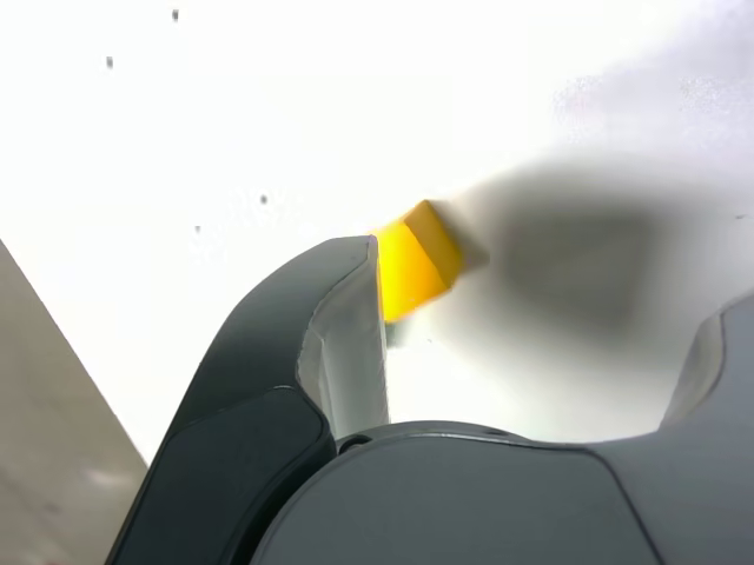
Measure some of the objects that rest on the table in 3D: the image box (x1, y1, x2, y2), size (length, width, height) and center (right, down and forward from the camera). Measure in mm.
- yellow cube: [373, 200, 462, 323], [40, 40, 41], [17, -14, 236] mm

